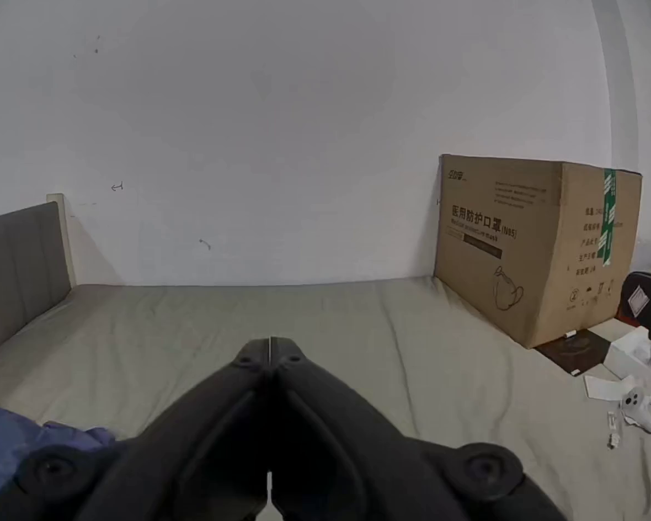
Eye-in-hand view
**What is the Euclidean distance between point (x=53, y=345) and point (x=297, y=224)? I need it in cm. Reply in plain English.**
The 3D distance between point (x=53, y=345) and point (x=297, y=224) comes to 90.9 centimetres.

**Need depth of point (x=311, y=311) from the camera. I need it in cm. Reply in plain English.**
The depth at point (x=311, y=311) is 99.8 centimetres.

**From where this photo was taken, how far away is point (x=51, y=251)? I need it in cm. Reply in plain English.**
From the lens, point (x=51, y=251) is about 83.4 centimetres away.

**Where along the depth axis is point (x=297, y=224), counting from the camera? I need it in cm. Reply in plain English.**
From the viewpoint of this photo, point (x=297, y=224) is 114.9 centimetres away.

**Are the camera and point (x=543, y=240) less than 200 centimetres apart? True or false?**
true

**depth check: point (x=487, y=136) vs point (x=53, y=345), which is farther
Reply in plain English.**
In this photo, of point (x=487, y=136) and point (x=53, y=345), the more distant one is point (x=487, y=136).

**What's the depth of point (x=327, y=141) in this frame? I need it in cm. Reply in plain English.**
Relative to the camera, point (x=327, y=141) sits at a depth of 107.7 centimetres.

**Say how far point (x=51, y=251) is from point (x=543, y=240). I need it in cm. Reply in plain English.**
distance from point (x=51, y=251) to point (x=543, y=240) is roughly 156.3 centimetres

